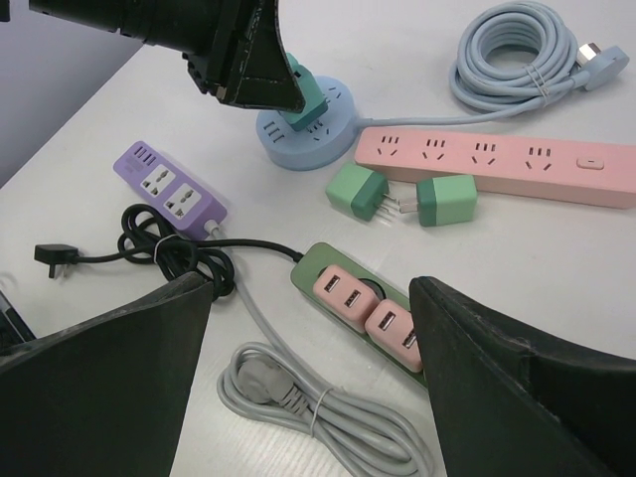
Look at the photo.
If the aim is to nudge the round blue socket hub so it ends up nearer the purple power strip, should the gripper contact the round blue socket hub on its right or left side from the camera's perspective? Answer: right
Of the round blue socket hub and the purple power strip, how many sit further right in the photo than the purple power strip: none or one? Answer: one
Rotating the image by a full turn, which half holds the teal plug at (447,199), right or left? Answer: right
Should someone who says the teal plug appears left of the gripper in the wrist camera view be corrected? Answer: yes
